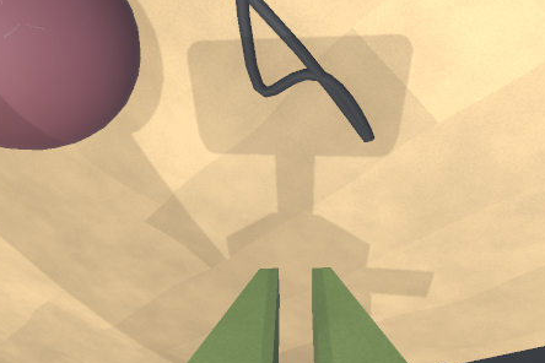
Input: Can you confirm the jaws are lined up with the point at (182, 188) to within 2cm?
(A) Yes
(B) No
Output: B
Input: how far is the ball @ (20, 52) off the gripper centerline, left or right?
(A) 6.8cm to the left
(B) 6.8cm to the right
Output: A
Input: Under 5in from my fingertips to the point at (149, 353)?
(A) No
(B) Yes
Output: A
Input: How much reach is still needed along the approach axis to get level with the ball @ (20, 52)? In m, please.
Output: 0.013m.
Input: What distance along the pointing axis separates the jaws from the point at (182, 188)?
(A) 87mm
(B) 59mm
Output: A
